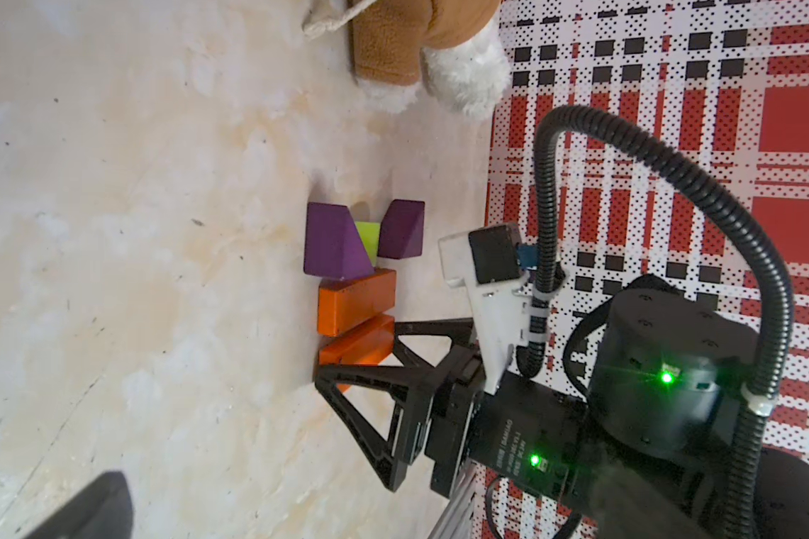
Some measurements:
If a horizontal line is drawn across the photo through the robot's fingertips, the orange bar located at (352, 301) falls above it.
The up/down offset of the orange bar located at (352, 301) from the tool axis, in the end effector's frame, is 4 inches down.
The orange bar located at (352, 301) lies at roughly 13 inches from the camera.
